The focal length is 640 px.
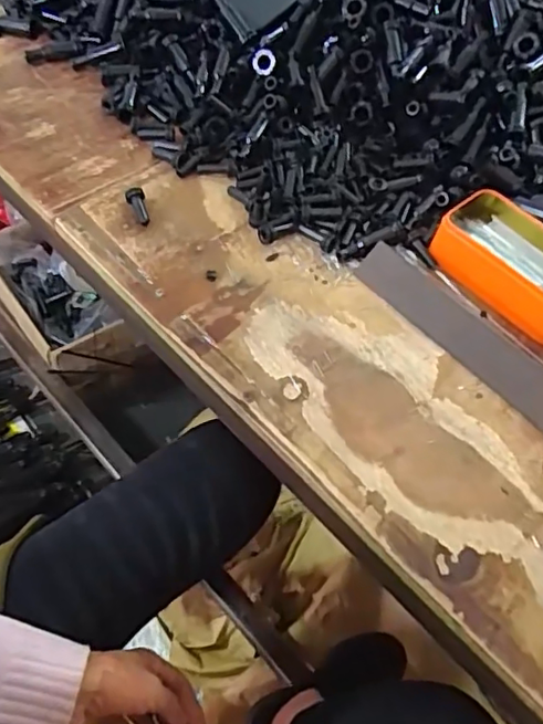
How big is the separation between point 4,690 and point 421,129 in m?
0.623

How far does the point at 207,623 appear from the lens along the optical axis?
41.17 inches

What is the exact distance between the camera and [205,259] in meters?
0.584

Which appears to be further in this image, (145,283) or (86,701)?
(145,283)

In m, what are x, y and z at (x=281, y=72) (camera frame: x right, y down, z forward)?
(0.009, -0.301, 0.651)

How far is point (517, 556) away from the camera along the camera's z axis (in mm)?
473

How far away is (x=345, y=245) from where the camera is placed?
60.0cm

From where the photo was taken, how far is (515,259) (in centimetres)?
59.2

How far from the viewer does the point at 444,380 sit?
545 mm

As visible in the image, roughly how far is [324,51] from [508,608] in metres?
0.576

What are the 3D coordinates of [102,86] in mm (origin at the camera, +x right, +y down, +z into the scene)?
(-190, -308, 686)

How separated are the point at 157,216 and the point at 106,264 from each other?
0.081 meters

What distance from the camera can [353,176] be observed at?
0.639 meters

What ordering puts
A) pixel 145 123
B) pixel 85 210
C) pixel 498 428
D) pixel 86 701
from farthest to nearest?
1. pixel 145 123
2. pixel 85 210
3. pixel 498 428
4. pixel 86 701

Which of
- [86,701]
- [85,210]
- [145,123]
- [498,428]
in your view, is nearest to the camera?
[86,701]

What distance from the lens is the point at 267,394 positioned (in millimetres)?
517

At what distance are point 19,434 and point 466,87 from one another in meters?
0.971

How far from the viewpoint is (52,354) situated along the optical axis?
1092mm

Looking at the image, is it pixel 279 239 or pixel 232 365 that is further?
pixel 279 239

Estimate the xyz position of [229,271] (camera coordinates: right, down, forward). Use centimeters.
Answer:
(-3.9, -8.3, 57.4)

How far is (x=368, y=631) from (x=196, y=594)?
0.296 metres

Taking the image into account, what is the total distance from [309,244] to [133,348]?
655 millimetres
